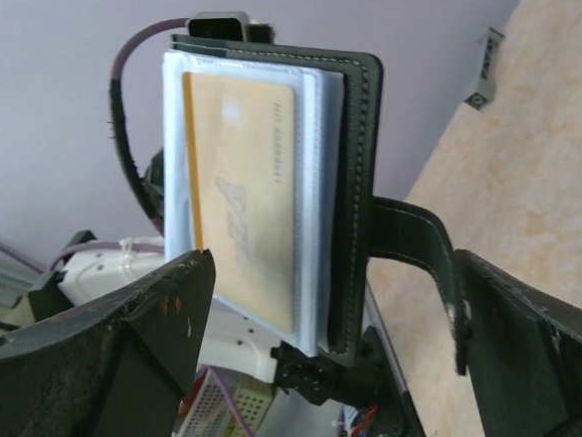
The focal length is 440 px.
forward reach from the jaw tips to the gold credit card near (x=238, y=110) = 3 centimetres
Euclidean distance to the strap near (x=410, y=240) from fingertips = 3 centimetres
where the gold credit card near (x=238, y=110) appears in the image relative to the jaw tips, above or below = above
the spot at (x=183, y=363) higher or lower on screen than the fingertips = lower
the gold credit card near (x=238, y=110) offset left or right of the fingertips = 3 centimetres to the left
